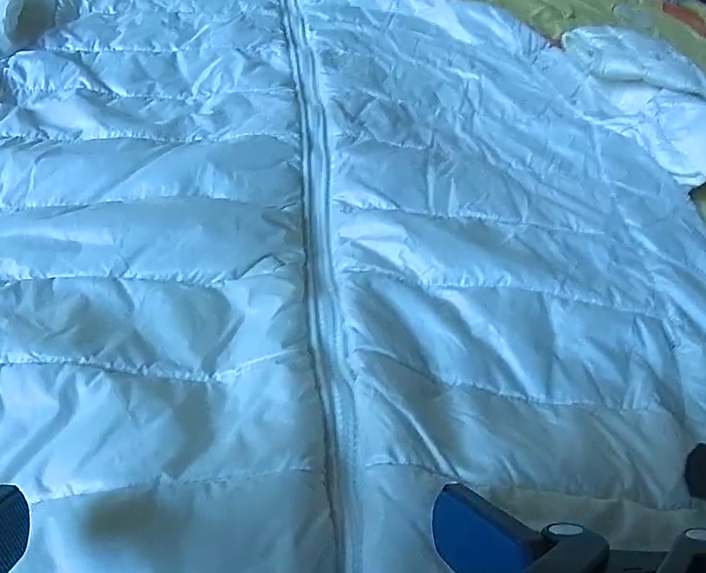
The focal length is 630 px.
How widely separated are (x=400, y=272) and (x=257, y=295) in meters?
0.064

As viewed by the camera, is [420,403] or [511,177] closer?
[420,403]

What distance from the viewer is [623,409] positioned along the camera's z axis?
0.244 meters

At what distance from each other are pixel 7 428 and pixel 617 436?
22.4 centimetres

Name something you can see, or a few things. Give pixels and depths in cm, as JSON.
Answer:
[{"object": "white quilted jacket", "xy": [155, 252], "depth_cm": 26.1}]

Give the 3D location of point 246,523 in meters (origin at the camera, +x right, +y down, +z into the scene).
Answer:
(-0.027, 0.063, 0.157)

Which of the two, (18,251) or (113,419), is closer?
(113,419)

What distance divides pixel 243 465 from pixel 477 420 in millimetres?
84

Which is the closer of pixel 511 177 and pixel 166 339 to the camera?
pixel 166 339

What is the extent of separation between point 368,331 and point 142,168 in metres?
0.150

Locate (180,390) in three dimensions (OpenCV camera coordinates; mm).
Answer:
(-57, 35, 204)

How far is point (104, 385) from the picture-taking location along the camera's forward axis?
195 millimetres

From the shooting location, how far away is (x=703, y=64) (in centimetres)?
63.7

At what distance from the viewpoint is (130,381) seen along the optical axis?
20.0cm

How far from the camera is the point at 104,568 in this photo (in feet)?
0.478

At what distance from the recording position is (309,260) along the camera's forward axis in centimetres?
27.8

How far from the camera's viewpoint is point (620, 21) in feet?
2.167

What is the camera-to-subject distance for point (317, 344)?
0.229 meters
